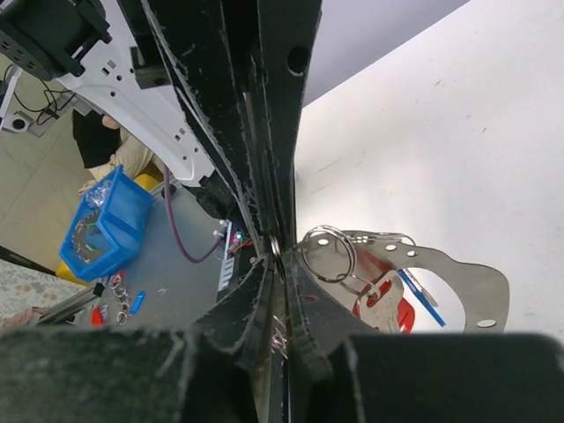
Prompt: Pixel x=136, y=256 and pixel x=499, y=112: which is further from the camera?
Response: pixel x=136, y=256

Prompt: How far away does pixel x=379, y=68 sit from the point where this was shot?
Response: 665mm

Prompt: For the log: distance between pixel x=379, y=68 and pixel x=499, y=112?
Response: 270mm

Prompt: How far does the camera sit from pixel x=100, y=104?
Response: 428mm

